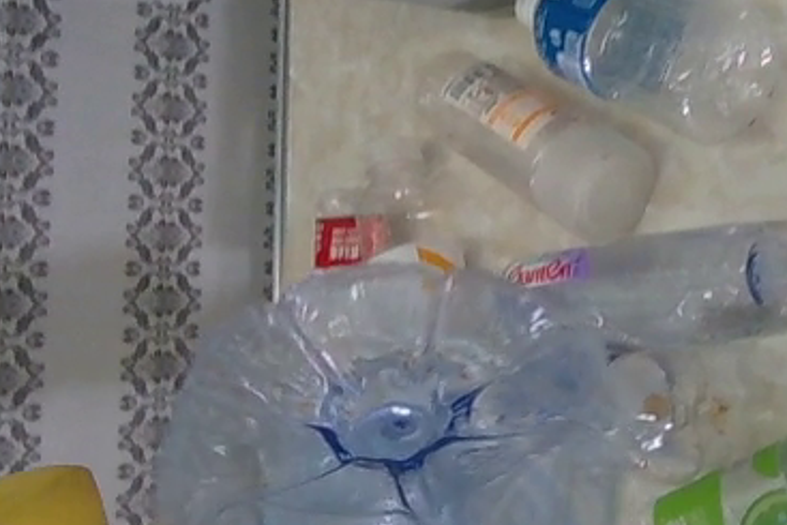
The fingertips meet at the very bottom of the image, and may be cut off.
Is the gap between the fingertips and the blue label near 567,13 smaller than 21 cm? (Y/N) N
